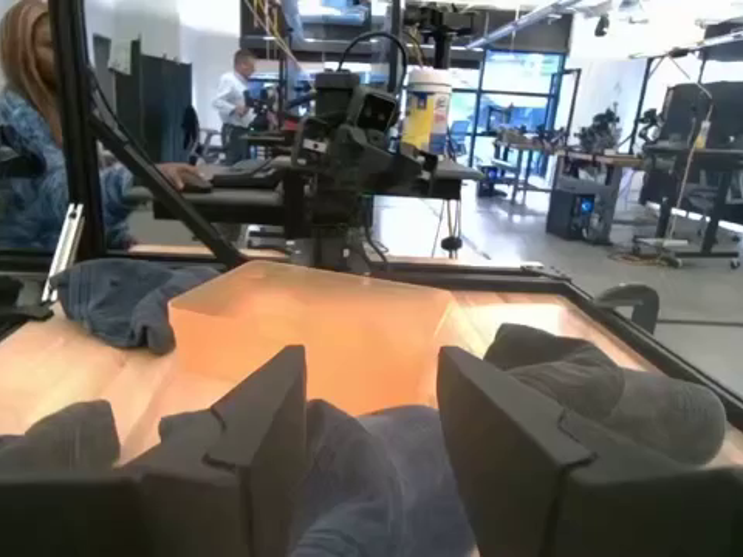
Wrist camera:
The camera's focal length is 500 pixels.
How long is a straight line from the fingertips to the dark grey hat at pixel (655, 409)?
40.2 centimetres

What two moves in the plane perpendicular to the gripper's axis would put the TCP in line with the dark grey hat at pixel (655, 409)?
25.3 centimetres to the right; 18.7 centimetres down

